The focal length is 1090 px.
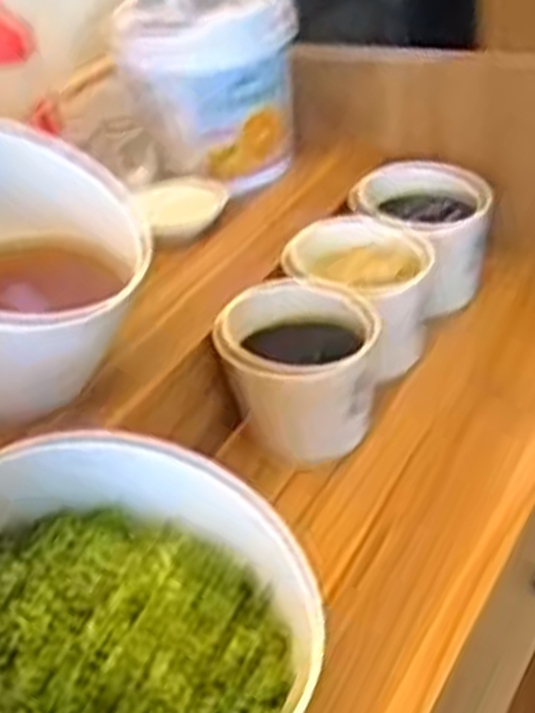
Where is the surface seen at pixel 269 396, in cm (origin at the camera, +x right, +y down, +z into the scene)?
(0.2, 3.1, 80.6)

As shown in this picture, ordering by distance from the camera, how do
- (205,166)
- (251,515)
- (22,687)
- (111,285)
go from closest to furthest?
1. (22,687)
2. (251,515)
3. (111,285)
4. (205,166)

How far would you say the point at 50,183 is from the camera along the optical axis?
0.796 metres

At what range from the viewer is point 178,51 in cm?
99.6

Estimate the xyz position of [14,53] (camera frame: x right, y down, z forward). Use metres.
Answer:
(-0.189, -0.225, 0.852)

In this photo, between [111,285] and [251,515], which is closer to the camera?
[251,515]

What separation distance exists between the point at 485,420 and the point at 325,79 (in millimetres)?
434

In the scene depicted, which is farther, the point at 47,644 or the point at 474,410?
the point at 474,410

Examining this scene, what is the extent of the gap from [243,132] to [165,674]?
59.4cm

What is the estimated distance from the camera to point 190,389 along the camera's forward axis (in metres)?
0.939

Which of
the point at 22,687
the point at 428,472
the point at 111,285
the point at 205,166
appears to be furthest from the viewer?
the point at 205,166

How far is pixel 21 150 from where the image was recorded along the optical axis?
78.8 cm

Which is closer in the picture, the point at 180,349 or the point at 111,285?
the point at 111,285

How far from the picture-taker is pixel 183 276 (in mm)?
954

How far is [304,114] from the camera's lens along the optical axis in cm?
109.8

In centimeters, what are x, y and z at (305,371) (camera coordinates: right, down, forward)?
(2.7, 1.2, 78.5)

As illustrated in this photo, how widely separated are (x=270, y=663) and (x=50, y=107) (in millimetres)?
512

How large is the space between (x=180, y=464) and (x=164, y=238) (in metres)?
0.361

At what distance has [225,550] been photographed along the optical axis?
2.068 feet

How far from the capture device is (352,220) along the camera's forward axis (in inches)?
37.30

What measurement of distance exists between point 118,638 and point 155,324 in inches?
17.30

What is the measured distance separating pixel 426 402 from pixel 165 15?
408 millimetres

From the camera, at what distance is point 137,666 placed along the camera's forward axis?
54.9 cm
